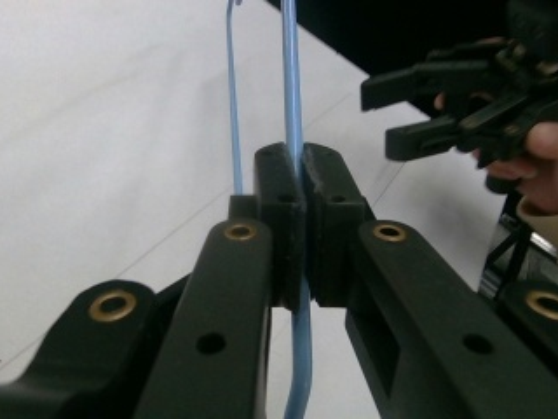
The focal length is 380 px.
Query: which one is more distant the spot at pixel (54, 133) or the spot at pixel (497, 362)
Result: the spot at pixel (54, 133)
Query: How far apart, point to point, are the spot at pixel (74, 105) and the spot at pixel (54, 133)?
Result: 0.032 m
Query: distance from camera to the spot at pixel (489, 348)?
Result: 0.053 m
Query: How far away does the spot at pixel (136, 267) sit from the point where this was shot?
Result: 0.220 m
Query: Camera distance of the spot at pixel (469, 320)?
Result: 0.057 m
